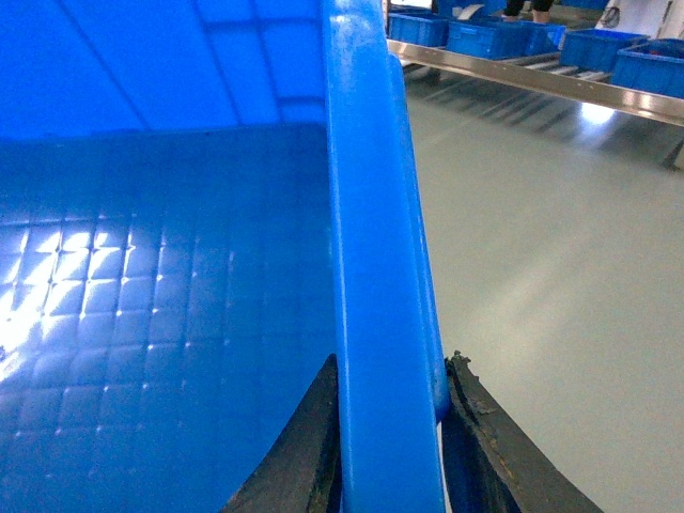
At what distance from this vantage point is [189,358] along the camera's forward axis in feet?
0.76

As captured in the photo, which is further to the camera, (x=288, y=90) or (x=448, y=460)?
(x=288, y=90)

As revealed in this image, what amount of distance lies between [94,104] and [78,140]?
0.04 m

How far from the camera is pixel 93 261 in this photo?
0.26 metres

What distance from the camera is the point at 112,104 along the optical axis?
0.26 metres

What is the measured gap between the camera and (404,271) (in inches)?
3.09

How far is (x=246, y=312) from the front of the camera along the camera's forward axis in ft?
0.79

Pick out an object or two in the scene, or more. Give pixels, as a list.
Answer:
- long metal rack (513, 83)

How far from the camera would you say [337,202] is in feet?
0.27

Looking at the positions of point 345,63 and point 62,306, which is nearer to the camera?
point 345,63

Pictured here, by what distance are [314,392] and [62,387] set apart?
221 millimetres

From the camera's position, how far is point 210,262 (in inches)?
9.95

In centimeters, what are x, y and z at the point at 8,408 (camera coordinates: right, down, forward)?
(-18.1, 7.6, 22.5)

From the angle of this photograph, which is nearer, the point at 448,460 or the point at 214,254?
the point at 448,460

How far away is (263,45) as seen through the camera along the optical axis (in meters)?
0.22

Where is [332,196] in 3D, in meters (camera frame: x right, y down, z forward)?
(-0.003, -0.014, 0.085)

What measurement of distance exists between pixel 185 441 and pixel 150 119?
19.8 cm

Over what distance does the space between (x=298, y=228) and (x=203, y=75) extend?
10.1 centimetres
